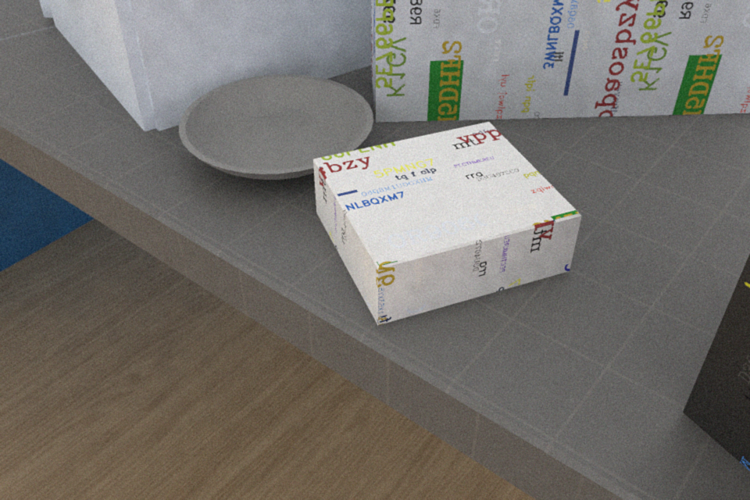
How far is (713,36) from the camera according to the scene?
0.359 m

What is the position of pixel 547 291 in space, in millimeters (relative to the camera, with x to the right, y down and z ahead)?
(66, 16, 287)

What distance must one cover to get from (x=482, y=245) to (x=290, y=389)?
799mm

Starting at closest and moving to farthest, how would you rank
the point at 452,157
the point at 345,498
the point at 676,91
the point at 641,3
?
1. the point at 452,157
2. the point at 641,3
3. the point at 676,91
4. the point at 345,498

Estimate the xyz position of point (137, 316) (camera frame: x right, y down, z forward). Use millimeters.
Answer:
(-358, 101, 1133)

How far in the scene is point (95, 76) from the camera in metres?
0.420

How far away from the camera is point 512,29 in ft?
1.154

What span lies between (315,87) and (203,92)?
0.056 meters

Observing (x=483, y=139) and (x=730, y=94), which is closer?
(x=483, y=139)

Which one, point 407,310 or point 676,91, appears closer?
point 407,310

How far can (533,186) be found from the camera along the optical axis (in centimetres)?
29.0

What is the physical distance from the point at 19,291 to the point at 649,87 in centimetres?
107.0

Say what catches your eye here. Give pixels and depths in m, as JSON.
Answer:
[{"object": "box", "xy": [442, 219], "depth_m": 0.274}]

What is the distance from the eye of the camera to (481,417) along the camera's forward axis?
0.807ft

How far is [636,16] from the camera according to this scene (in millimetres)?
351

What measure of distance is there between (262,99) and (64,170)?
10.2 centimetres

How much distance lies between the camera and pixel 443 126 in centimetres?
37.9

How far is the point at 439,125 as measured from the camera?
38.0cm
